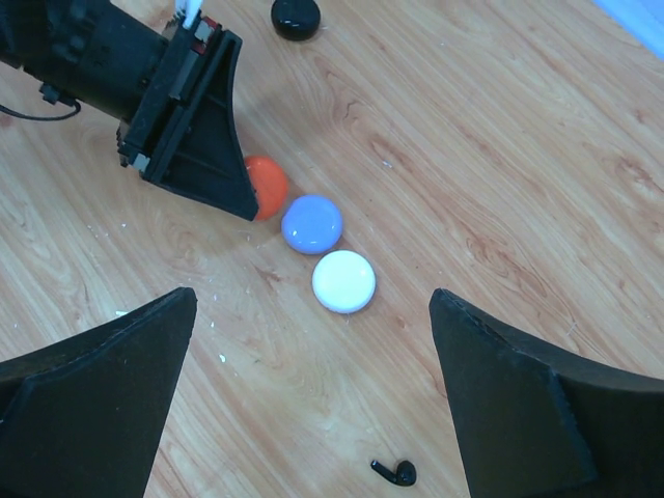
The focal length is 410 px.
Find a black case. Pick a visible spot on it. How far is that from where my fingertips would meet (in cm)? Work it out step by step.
Where the fingertips would meet: at (311, 299), depth ≈ 14.9 cm
Black case: at (296, 15), depth ≈ 38.8 cm
Ahead = object depth - fingertip depth = 38.8 - 14.9 = 23.9 cm
Right of the fingertips ≈ -2.5 cm
Down from the fingertips ≈ -24.4 cm
Total distance = √(ahead² + right² + down²) = √(23.9² + (-2.5)² + (-24.4)²) = 34.2 cm
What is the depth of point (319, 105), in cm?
38.1
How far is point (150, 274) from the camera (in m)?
0.31
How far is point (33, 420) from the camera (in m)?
0.07
